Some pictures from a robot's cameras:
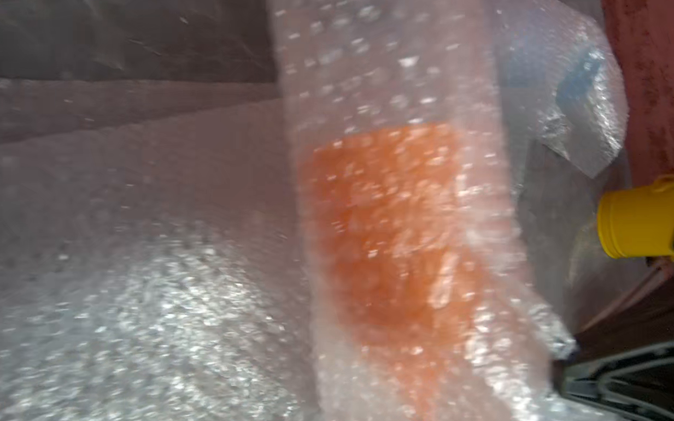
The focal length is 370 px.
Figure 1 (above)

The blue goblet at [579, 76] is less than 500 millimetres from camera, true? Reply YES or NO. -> YES
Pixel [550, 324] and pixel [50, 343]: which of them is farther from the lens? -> pixel [50, 343]
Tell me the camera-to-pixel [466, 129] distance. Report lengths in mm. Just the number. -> 122
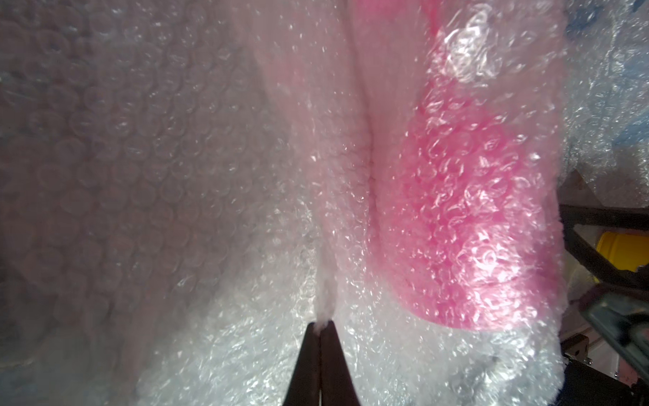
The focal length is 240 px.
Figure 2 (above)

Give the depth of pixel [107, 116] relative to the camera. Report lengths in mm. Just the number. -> 93
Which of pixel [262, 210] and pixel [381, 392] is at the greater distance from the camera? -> pixel [381, 392]
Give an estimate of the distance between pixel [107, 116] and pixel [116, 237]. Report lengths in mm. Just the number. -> 46
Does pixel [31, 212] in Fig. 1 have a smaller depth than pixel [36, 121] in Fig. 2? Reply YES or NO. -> NO
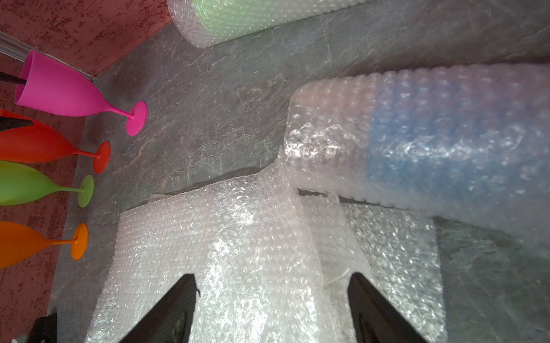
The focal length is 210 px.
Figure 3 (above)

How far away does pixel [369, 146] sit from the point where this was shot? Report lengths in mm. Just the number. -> 133
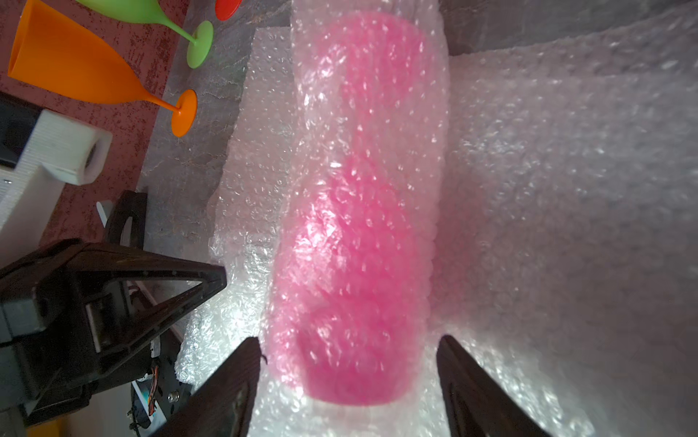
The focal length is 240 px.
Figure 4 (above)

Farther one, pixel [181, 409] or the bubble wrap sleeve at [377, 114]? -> bubble wrap sleeve at [377, 114]
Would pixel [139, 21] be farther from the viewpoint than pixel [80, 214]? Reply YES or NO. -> NO
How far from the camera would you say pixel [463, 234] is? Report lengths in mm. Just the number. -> 163
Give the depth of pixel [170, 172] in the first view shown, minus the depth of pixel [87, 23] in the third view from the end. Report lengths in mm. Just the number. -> 145
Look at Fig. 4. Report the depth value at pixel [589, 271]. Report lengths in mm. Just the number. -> 131
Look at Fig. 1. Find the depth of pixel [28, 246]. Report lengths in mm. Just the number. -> 200
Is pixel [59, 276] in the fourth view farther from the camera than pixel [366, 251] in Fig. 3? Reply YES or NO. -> NO
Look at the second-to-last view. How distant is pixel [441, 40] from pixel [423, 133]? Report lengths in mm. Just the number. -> 146
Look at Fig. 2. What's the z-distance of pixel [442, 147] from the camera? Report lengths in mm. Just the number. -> 92
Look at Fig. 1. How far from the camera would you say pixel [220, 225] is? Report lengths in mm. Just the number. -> 242
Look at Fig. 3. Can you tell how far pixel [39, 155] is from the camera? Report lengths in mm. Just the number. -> 381
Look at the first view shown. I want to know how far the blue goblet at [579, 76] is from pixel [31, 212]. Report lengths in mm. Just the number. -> 466
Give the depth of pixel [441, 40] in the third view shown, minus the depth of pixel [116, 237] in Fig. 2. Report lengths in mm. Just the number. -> 106
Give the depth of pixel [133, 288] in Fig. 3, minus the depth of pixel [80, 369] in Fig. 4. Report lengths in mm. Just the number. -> 174
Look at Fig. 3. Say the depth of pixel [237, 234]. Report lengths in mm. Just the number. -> 241
